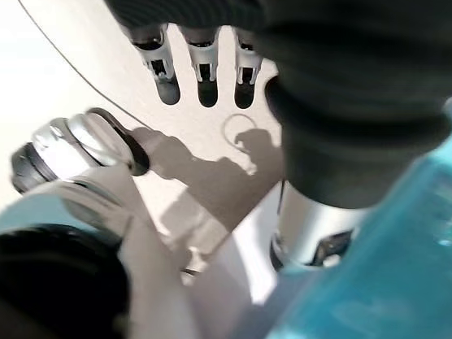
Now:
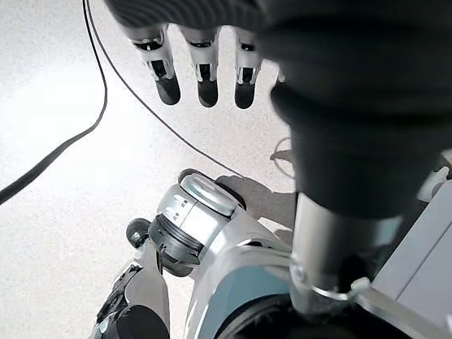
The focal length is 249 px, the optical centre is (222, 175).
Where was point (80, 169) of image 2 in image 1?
out of view
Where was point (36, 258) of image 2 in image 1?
out of view
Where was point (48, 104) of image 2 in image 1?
out of view
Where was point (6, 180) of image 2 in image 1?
out of view
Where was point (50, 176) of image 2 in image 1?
out of view
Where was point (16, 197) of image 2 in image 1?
out of view
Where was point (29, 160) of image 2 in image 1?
out of view
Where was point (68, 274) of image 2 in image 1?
out of view
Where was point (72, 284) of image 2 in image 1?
out of view
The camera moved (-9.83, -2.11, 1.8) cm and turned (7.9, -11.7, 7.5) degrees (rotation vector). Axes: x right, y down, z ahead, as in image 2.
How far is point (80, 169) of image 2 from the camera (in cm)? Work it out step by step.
Match in image 1: out of view, so can't triangulate
Estimated depth ≈ 61.4 cm
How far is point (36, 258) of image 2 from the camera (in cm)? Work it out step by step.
Match in image 1: out of view, so can't triangulate
Estimated depth ≈ 61.5 cm
